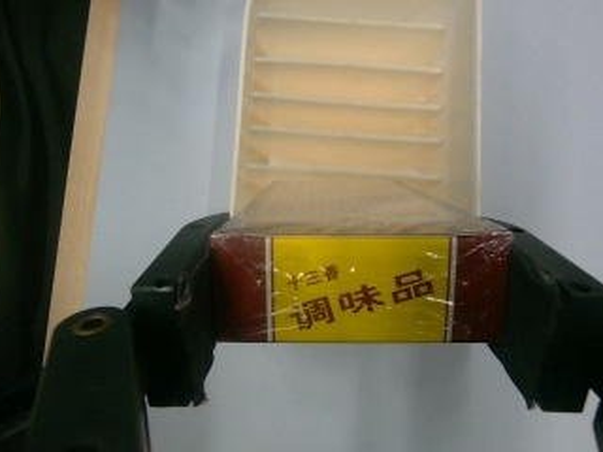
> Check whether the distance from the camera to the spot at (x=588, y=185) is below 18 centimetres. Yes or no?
no
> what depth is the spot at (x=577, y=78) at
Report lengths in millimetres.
Looks like 330 millimetres.
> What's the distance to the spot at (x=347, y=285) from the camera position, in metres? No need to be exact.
I'd say 0.08 metres.
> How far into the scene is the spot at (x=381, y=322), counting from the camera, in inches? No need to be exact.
I'd say 3 inches.
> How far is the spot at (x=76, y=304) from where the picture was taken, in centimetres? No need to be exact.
I'd say 32 centimetres.
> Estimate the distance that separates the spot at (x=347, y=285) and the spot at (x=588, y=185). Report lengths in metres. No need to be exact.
I'd say 0.33 metres.
